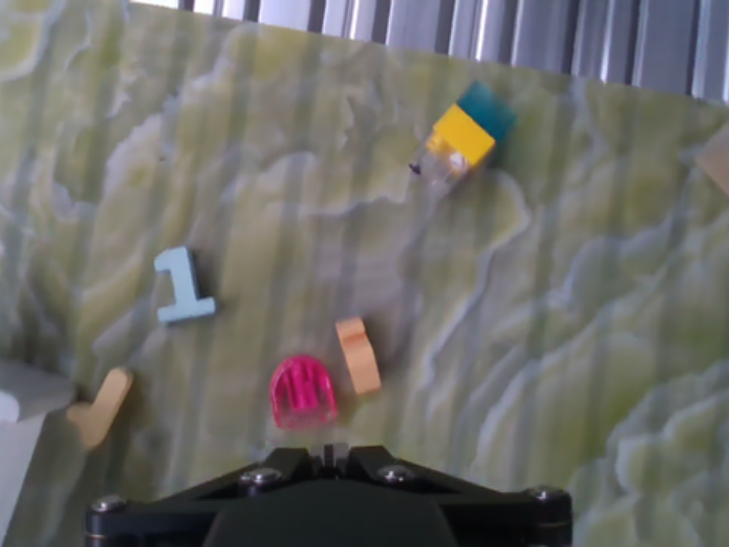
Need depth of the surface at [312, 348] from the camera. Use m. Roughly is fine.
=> 0.41
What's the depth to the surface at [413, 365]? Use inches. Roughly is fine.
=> 16
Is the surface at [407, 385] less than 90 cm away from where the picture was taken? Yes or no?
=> yes
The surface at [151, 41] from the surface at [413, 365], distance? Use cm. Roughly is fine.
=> 25
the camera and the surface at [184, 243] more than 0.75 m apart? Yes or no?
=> no
